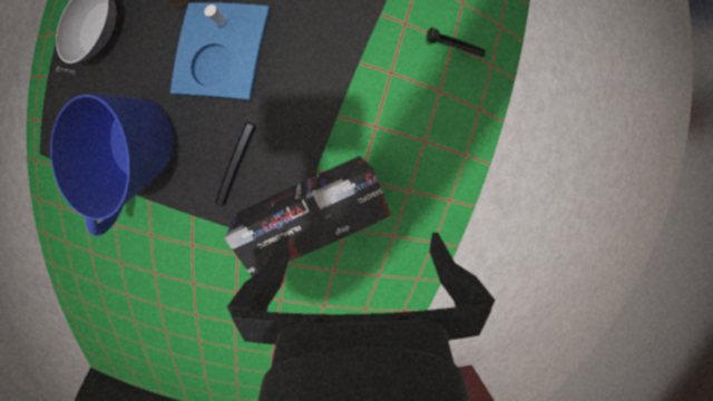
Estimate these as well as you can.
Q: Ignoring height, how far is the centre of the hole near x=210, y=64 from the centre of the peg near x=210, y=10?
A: 33 mm
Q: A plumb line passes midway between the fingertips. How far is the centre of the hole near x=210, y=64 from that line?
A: 155 mm
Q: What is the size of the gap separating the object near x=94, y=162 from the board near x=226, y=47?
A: 16 mm
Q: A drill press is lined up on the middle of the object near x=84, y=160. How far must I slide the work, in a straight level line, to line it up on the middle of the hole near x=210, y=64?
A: 89 mm
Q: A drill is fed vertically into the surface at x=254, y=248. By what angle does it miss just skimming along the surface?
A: 90°
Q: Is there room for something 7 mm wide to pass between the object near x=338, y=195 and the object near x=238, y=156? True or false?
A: true
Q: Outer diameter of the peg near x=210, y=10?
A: 8 mm
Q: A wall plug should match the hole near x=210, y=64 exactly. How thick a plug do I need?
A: 32 mm
